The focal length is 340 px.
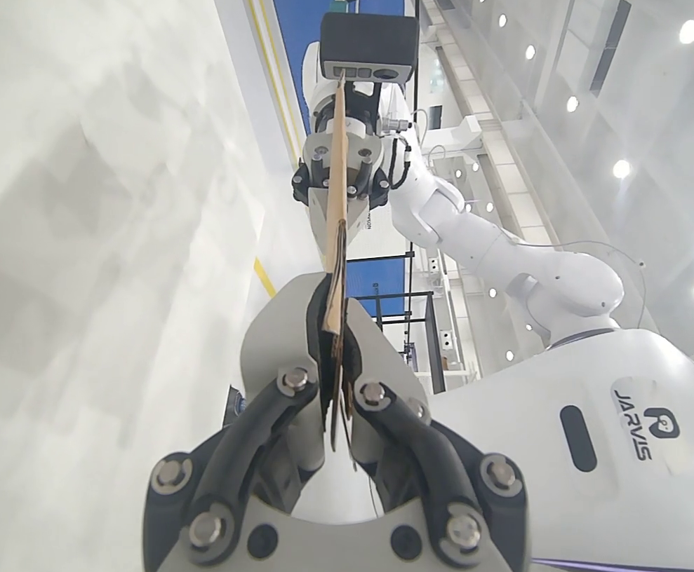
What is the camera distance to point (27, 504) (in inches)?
6.00

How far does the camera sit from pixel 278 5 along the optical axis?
7.754 ft

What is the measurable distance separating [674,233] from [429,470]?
15.653 feet

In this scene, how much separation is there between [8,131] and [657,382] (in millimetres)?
578

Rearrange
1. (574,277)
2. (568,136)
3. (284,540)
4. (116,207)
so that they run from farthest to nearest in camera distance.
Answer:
(568,136) → (574,277) → (116,207) → (284,540)

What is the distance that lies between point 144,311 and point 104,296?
4.4 cm

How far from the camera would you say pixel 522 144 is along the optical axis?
5.47 metres

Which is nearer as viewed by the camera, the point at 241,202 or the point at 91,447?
the point at 91,447

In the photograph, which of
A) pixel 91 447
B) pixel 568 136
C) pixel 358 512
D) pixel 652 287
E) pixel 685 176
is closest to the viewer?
pixel 91 447

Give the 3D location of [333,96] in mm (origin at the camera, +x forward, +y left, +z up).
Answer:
(329, 13, 182)

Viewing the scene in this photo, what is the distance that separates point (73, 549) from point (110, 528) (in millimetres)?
32

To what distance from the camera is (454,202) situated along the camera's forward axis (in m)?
0.52

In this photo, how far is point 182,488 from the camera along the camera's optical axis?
0.07 meters

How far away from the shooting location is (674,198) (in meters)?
3.34

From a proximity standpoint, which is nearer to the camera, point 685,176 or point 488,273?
point 488,273

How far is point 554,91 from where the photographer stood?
4.79 m

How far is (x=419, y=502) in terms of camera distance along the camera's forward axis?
6.3cm

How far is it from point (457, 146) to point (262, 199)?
6.24 m

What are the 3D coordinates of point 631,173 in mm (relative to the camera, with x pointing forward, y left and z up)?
(3806, -3257, 1292)

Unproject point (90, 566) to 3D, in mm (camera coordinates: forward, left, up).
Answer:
(183, 161, -176)

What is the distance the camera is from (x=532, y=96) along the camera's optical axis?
5254 mm

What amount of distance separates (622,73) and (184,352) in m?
5.33

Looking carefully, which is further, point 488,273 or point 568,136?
point 568,136
